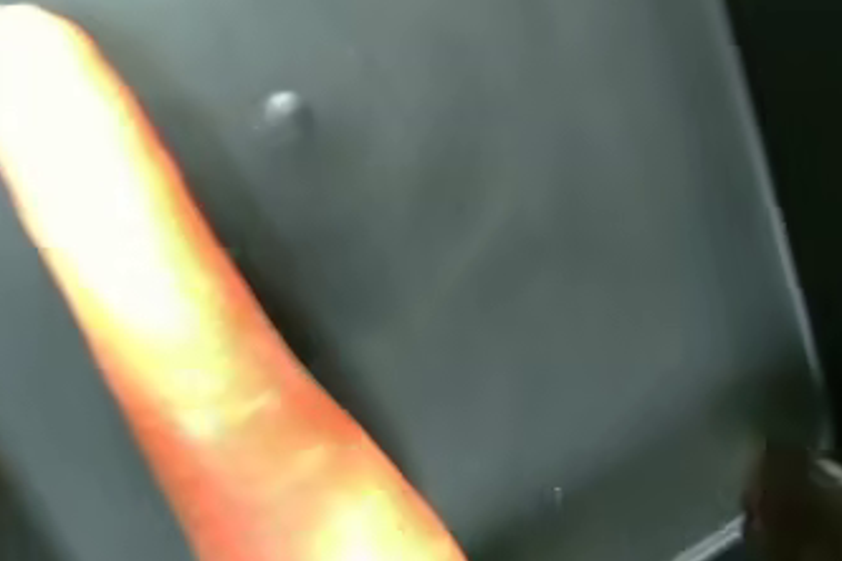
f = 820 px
(1) Fingertips to the carrot, what's the distance?
Solution: 2.4 cm
